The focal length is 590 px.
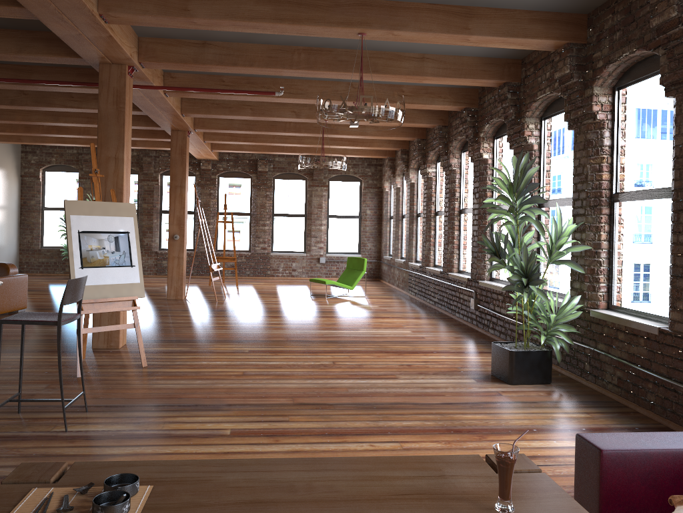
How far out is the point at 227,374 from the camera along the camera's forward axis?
542 cm

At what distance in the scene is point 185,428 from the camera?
3946 mm

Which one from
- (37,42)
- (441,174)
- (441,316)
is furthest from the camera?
(441,174)

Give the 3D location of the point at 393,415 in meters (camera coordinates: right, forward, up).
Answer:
(0.38, 4.33, -1.37)

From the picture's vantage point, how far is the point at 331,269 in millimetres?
15945

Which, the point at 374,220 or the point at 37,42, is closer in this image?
the point at 37,42

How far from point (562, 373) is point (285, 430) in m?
3.12

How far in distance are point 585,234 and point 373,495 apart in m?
4.33

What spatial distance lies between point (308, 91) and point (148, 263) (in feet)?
29.7

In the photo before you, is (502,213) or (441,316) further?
(441,316)

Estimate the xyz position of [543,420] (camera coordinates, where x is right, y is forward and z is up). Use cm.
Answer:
(147, 431, -139)

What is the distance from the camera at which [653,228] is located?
4.75m

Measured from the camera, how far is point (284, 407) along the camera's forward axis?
4.45 meters

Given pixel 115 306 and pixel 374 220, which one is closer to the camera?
pixel 115 306

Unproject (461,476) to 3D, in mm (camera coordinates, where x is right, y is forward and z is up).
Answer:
(396, 1943, -813)

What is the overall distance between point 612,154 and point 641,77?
0.71m

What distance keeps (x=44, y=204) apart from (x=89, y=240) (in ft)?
36.6

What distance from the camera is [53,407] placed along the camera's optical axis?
4318 mm

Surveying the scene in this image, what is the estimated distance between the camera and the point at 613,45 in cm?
500

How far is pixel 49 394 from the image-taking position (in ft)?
15.3

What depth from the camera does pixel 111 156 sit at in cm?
639

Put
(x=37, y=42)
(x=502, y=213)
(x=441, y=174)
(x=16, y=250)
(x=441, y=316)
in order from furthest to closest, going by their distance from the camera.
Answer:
(x=16, y=250) → (x=441, y=174) → (x=441, y=316) → (x=37, y=42) → (x=502, y=213)

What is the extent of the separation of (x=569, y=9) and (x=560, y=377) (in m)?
3.40
